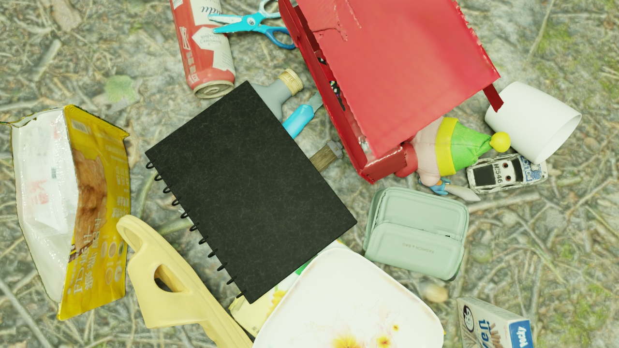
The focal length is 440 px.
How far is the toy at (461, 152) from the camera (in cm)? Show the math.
Endpoints: (407, 146), (510, 138)
Real size ≈ 13.5 cm
Apparent size = √((510 - 407)² + (146 - 138)²) = 103 px
Distance from the camera = focal length × real size / apparent size = 440 × 13.5 / 103 = 57.7 cm
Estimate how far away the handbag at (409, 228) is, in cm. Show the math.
Endpoints: (367, 219), (464, 244)
Real size ≈ 13.1 cm
Apparent size = √((464 - 367)² + (244 - 219)²) = 100 px
Distance from the camera = focal length × real size / apparent size = 440 × 13.1 / 100 = 57.6 cm
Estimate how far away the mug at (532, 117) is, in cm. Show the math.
Endpoints: (499, 93), (563, 143)
Real size ≈ 11.0 cm
Apparent size = √((563 - 499)² + (143 - 93)²) = 81 px
Distance from the camera = focal length × real size / apparent size = 440 × 11.0 / 81 = 59.8 cm
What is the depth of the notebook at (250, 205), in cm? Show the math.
Endpoints: (188, 120), (300, 267)
Real size ≈ 22.8 cm
Apparent size = √((300 - 188)² + (267 - 120)²) = 185 px
Distance from the camera = focal length × real size / apparent size = 440 × 22.8 / 185 = 54.2 cm
